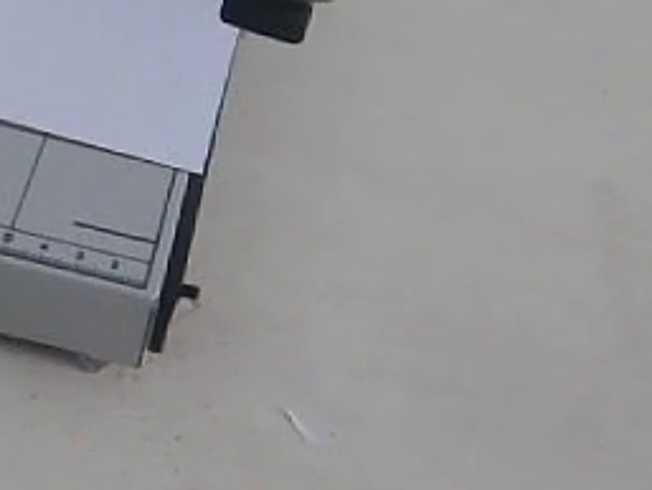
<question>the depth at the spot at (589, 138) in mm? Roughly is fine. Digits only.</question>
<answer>500</answer>
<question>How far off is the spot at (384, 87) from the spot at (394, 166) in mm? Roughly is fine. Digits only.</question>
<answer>44</answer>
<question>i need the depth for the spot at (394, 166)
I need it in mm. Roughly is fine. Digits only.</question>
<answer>459</answer>
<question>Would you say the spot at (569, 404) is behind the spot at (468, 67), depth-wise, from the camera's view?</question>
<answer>No.</answer>
